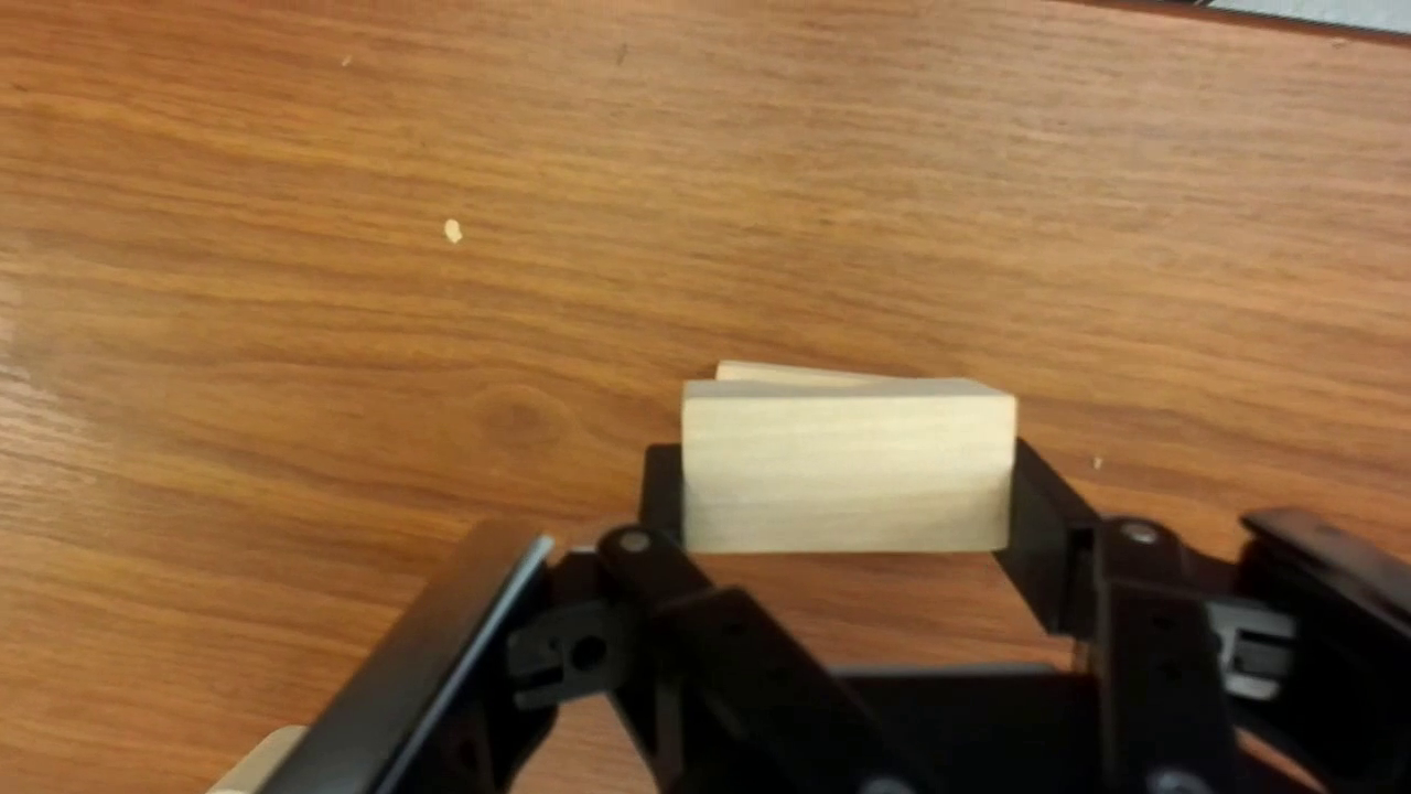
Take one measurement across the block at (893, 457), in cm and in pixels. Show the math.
Real size ≈ 6.1 cm
Endpoints: (681, 457), (1014, 457)
Size in the image = 1014 - 681 = 333 px
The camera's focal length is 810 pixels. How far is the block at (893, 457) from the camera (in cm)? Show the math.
Distance = focal length · real size / size in the image = 810 · 6.1 / 333 = 14.8 cm
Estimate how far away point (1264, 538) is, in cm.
12.0
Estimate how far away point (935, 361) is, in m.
0.196
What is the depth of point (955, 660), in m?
0.206
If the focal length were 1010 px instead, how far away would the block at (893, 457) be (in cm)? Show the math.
Distance = focal length · real size / size in the image = 1010 · 6.1 / 333 = 18.5 cm
